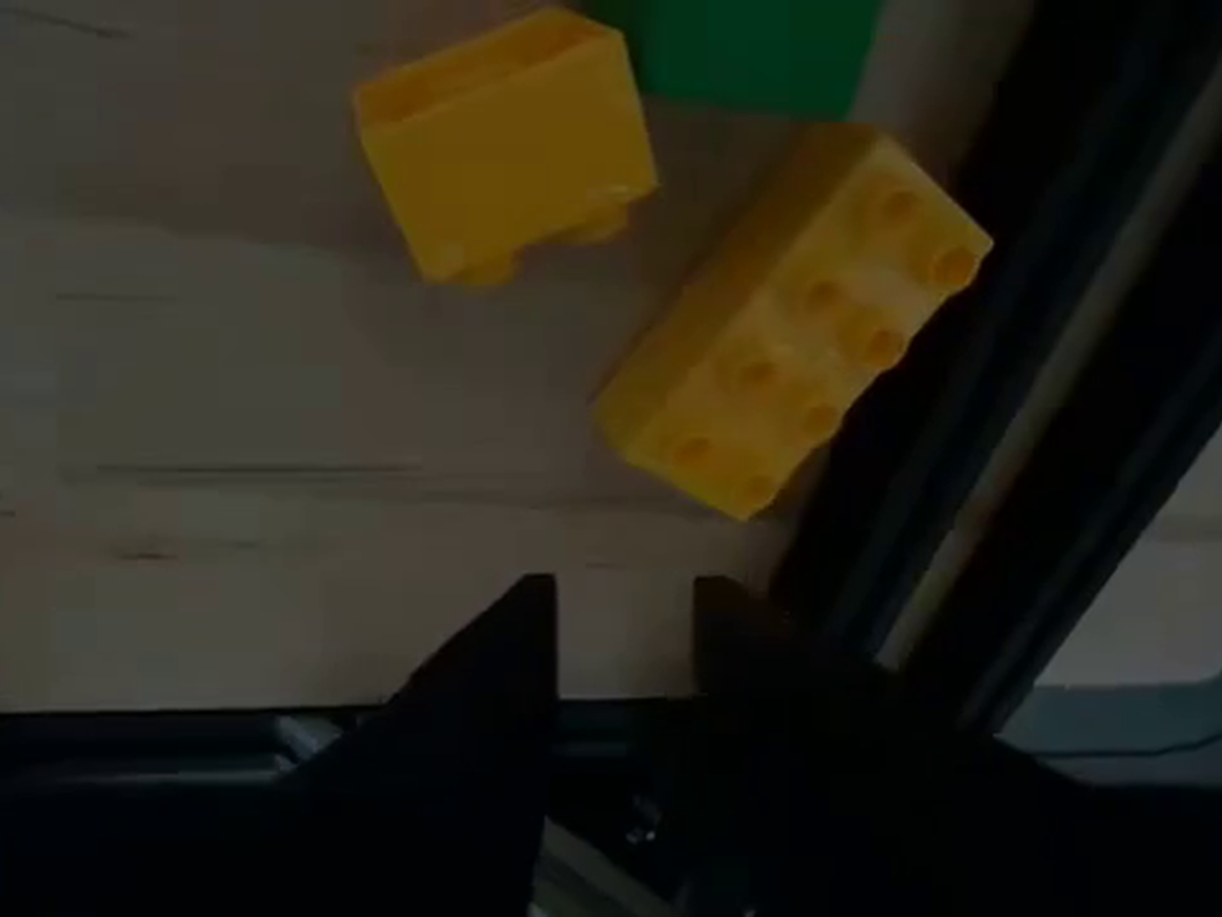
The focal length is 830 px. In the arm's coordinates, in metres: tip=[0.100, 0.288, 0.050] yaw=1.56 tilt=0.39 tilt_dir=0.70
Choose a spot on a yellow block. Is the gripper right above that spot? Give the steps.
Yellow block: pixel (854, 245)
Where the gripper would land: (530, 374)
Offset right in the image ~ 0.051 m
Offset up in the image ~ 0.029 m
Image right, in the arm's axes = (cos(yaw), sin(yaw)) = (cos(1.56), sin(1.56)) = (0.011, 1.000)
Image up, in the arm's axes = (-sin(yaw), cos(yaw)) = (-1.000, 0.011)
Move = offset right * image right + offset up * image up = 0.051 * (0.011, 1.000) + 0.029 * (-1.000, 0.011) = (-0.028, 0.051) m
Goal = tip + move = (0.100, 0.288) + (-0.028, 0.051) = (0.072, 0.339) m
Length of the move = sqrt((-0.028)**2 + 0.051**2) = 0.058 m
Lined up (within 0.02 m)? 0.058 >= 0.02, so no
